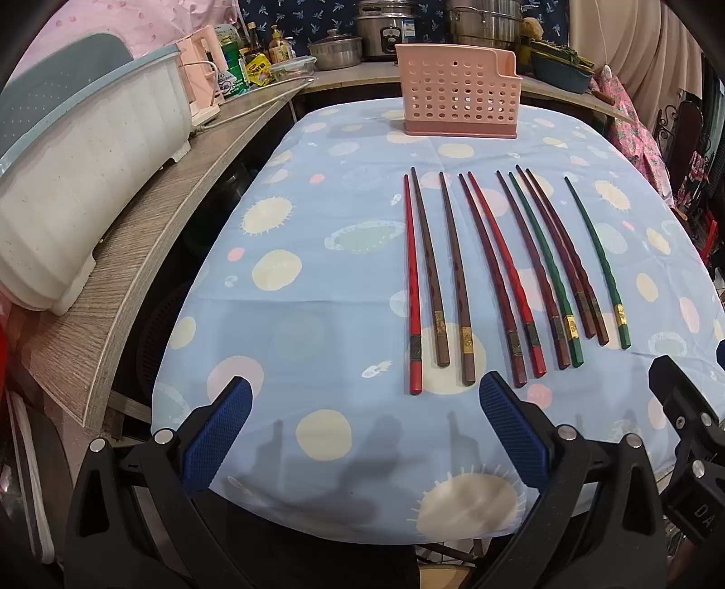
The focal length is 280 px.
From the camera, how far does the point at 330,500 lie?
0.13 meters

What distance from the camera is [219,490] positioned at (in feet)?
0.45

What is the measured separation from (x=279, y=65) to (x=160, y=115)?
0.61 metres

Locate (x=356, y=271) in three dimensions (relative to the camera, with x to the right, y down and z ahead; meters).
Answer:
(-0.006, -0.019, 0.228)

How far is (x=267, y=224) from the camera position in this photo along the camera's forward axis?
28.3cm

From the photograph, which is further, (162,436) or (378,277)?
(378,277)

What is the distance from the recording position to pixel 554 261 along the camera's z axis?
0.20 meters

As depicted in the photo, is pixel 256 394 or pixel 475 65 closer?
pixel 256 394

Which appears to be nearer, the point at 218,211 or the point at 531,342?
the point at 531,342

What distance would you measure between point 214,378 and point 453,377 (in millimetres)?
175

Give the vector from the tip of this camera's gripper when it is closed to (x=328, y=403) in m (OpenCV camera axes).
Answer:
(-0.022, 0.035, 0.037)

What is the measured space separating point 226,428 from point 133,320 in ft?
0.53

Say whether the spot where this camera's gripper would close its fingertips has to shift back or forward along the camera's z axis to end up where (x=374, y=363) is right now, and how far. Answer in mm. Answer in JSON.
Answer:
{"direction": "forward", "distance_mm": 50}

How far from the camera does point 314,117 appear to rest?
48.9 centimetres

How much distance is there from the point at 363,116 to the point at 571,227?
398 mm

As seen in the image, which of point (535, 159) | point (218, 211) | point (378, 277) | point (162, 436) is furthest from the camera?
point (218, 211)

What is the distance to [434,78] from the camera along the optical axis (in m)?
0.29

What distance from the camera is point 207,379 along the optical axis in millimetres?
186

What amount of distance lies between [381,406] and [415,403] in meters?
0.02

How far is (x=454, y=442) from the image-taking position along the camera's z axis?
14.2 centimetres

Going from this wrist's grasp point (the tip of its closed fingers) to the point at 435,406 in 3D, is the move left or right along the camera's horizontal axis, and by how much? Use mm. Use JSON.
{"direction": "right", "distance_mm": 44}

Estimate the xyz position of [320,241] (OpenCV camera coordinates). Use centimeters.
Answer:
(-4.0, -4.8, 25.3)

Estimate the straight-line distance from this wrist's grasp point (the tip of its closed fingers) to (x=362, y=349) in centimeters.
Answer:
5.7

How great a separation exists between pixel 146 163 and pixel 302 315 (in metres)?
0.30

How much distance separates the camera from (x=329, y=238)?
255mm

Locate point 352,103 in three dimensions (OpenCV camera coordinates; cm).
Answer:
(-2.4, -42.0, 51.3)

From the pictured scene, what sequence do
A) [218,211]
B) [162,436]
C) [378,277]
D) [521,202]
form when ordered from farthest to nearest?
[218,211], [521,202], [378,277], [162,436]
